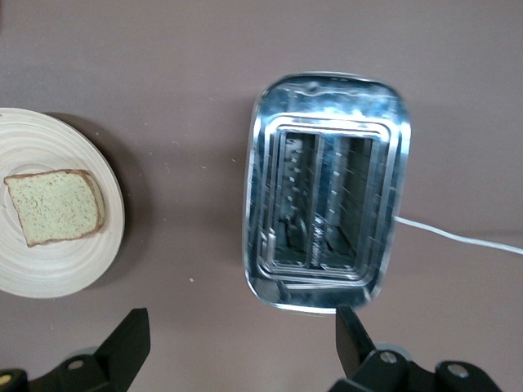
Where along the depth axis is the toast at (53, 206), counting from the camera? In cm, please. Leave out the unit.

50.8

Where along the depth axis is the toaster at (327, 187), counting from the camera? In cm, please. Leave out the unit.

32.3

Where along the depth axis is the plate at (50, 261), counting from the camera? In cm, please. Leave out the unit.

53.1

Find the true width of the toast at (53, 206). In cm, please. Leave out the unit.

14.7

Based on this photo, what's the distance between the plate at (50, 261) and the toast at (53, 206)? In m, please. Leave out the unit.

0.100

